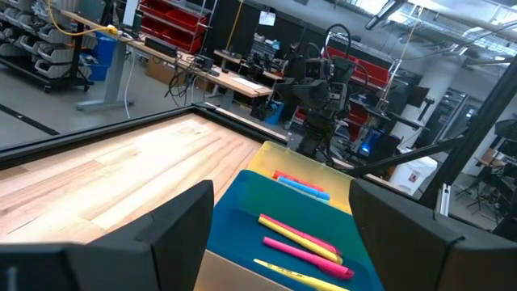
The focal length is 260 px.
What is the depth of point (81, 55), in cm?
269.4
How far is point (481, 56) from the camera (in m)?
4.071
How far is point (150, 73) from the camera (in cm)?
387.6
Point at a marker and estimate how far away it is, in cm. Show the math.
Pixel: (289, 234)
Edges: (258, 218), (341, 262)
Span in the image = √((341 − 258)² + (262 − 218)²) = 94 px
True span ≈ 14.0 cm
Depth = focal length × true span ÷ span in the image = 260 × 14.0 ÷ 94 = 38.7 cm
